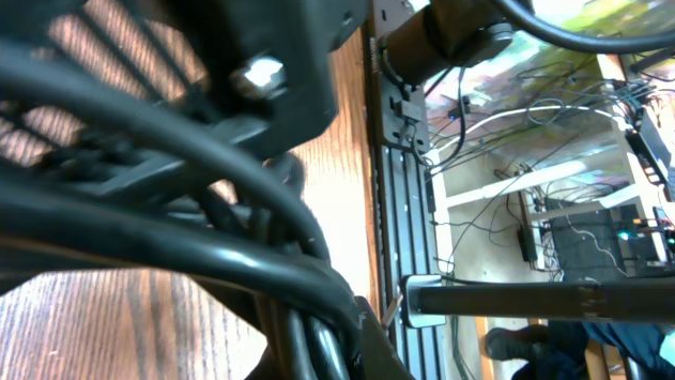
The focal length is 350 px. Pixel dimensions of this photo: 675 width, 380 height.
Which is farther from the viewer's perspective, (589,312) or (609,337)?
(609,337)

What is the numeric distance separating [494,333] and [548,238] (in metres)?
1.419

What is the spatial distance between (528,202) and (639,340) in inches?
64.76

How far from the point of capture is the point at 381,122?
34.6 centimetres

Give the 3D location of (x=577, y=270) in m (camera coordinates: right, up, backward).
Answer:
(1.629, -0.545, -2.324)

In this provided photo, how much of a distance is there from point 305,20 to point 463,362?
1666 millimetres

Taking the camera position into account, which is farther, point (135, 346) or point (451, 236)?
point (451, 236)

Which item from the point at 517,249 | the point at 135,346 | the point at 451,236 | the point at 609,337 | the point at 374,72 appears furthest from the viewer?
the point at 517,249

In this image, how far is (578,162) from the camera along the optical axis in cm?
124.5

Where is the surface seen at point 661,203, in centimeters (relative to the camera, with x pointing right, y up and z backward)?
(94.8, -4.0, -99.7)

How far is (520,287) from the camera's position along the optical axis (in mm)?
250

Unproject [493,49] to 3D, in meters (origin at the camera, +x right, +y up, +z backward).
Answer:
(0.130, 0.116, -0.285)

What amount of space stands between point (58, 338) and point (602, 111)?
132.6 cm

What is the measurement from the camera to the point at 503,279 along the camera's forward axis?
1916mm

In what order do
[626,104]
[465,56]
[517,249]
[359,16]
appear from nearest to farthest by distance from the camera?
[359,16] → [465,56] → [626,104] → [517,249]

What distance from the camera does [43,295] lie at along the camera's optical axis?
187 mm

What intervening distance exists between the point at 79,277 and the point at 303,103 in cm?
20.3

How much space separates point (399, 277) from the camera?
319 mm

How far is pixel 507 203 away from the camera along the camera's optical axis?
2140 millimetres

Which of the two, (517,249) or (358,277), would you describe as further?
(517,249)

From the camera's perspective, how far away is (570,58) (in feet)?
4.141

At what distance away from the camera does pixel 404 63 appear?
345 millimetres

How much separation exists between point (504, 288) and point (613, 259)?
2.695 m
